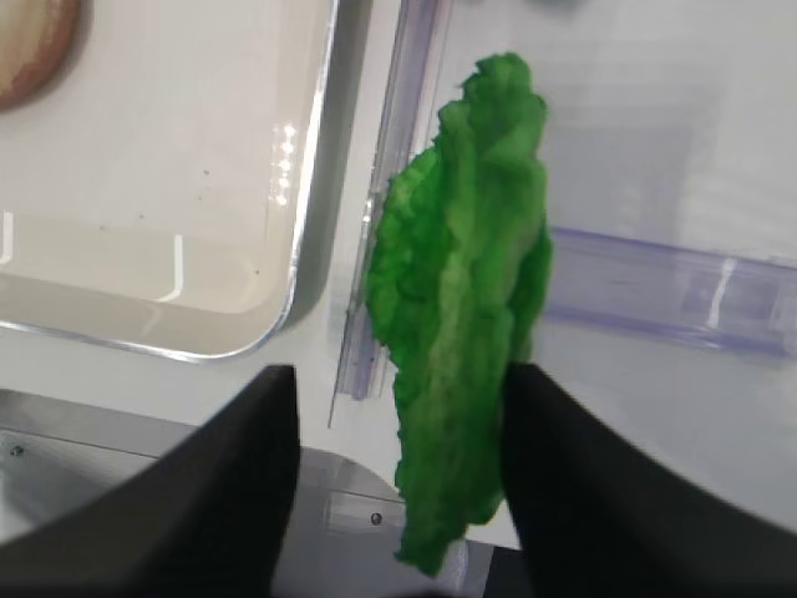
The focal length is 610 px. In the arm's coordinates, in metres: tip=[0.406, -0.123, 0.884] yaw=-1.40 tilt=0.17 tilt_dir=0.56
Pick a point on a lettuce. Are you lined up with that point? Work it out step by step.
Lettuce: at (461, 261)
Going straight down, the gripper lands at: (400, 404)
Gap right in the image ≈ 0.010 m
Gap up in the image ≈ 0.031 m
Image right, in the arm's axes = (cos(yaw), sin(yaw)) = (cos(-1.40), sin(-1.40)) = (0.170, -0.985)
Image up, in the arm's axes = (-sin(yaw), cos(yaw)) = (0.985, 0.170)
Move = gap right × image right + gap up × image up = 0.010 × (0.170, -0.985) + 0.031 × (0.985, 0.170) = (0.032, -0.005) m
New position = tip + move = (0.406, -0.123) + (0.032, -0.005) = (0.438, -0.128) m
Length of the move = √(0.032² + (-0.005)²) = 0.032 m
Lined up (within 0.02 m)? 0.032 ≥ 0.02, so no
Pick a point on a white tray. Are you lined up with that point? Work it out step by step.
White tray: at (156, 171)
Going straight down, the gripper lands at: (400, 404)
Gap right in the image ≈ -0.095 m
Gap up in the image ≈ 0.040 m
Image right, in the arm's axes = (cos(yaw), sin(yaw)) = (cos(-1.40), sin(-1.40)) = (0.170, -0.985)
Image up, in the arm's axes = (-sin(yaw), cos(yaw)) = (0.985, 0.170)
Move = gap right × image right + gap up × image up = -0.095 × (0.170, -0.985) + 0.040 × (0.985, 0.170) = (0.023, 0.100) m
New position = tip + move = (0.406, -0.123) + (0.023, 0.100) = (0.429, -0.023) m
Length of the move = √(0.023² + 0.100²) = 0.103 m
Lined up (within 0.02 m)? 0.103 ≥ 0.02, so no
